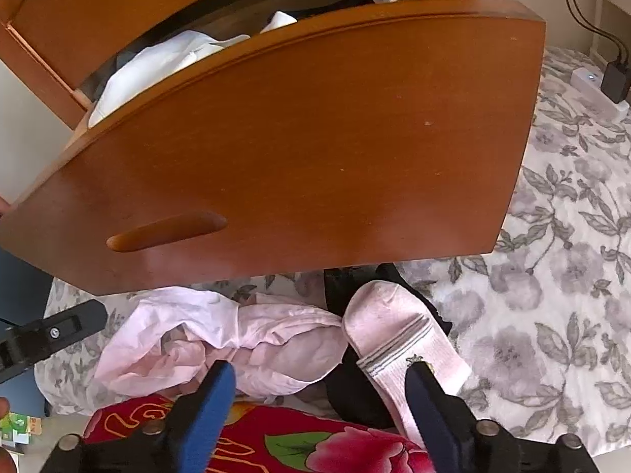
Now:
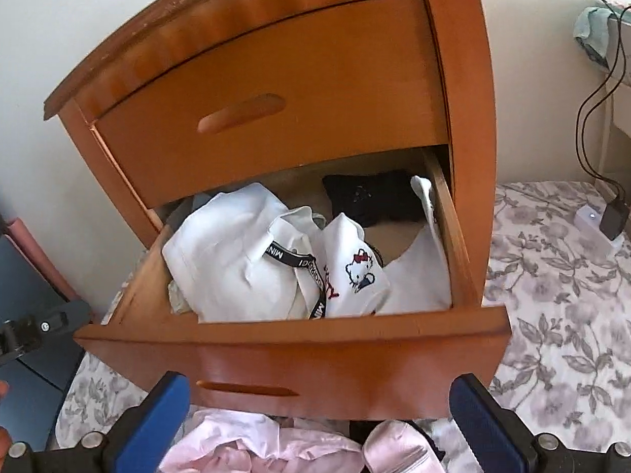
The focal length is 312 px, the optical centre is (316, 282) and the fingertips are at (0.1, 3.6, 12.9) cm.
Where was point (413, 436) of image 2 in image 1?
[408, 300]
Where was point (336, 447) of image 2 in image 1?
[308, 322]
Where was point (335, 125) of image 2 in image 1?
out of view
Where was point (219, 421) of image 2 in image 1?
[158, 304]
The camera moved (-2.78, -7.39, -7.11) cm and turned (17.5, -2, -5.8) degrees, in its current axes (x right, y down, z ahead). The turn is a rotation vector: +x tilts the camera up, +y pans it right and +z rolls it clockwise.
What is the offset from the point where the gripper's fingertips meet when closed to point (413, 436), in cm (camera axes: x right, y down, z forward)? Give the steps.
Same point in image 1: (408, 300)
Lens distortion: too large to triangulate
Depth ~ 31.1 cm
Right of the camera ~ 10.9 cm
Down from the camera ~ 17.5 cm
From the fingertips = (right, down, depth) - fingertips = (10.9, 17.5, 31.1) - (0.1, 3.6, 12.9) = (10.8, 13.9, 18.2) cm
Between the fingers? no
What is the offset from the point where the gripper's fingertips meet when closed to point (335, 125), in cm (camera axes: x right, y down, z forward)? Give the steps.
Same point in image 1: out of view, so can't triangulate
Depth ~ 26.3 cm
Right of the camera ~ 1.7 cm
Down from the camera ~ -14.6 cm
From the fingertips = (right, down, depth) - fingertips = (1.7, -14.6, 26.3) - (0.1, 3.6, 12.9) = (1.6, -18.2, 13.4) cm
Between the fingers? no
